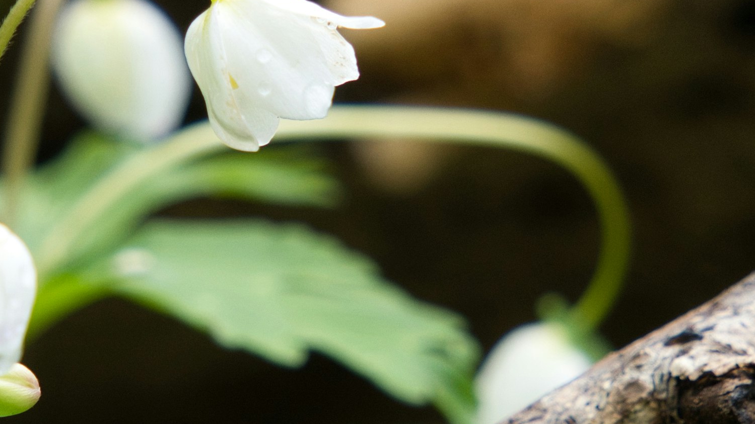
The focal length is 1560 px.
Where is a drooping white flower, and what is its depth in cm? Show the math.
Location: (268, 62)
Edge pixels: (202, 88), (376, 19)
Apparent span = sqrt((376 - 202)^2 + (88 - 19)^2) = 187 px
True span: about 1.3 cm
Depth = focal length * true span / apparent span = 1560 * 1.3 / 187 = 10.8 cm
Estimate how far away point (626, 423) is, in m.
0.105
